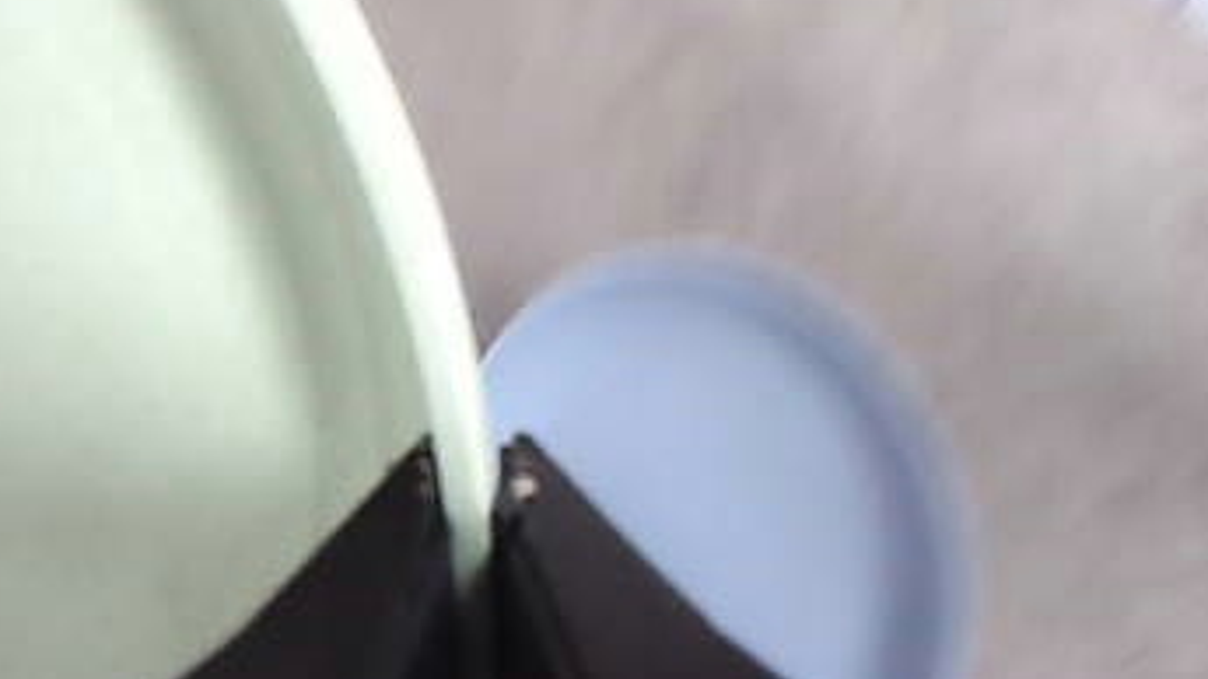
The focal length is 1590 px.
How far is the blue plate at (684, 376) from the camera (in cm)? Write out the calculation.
Actual size ≈ 17.9 cm
Opposite edges: (564, 278), (969, 638)
Size in pixels = √((969 − 564)² + (638 − 278)²) = 542 px
Depth = focal length × actual size / size in pixels = 1590 × 17.9 / 542 = 52.5 cm
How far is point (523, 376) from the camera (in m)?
0.567
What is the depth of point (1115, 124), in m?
0.898
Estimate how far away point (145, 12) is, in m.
0.148
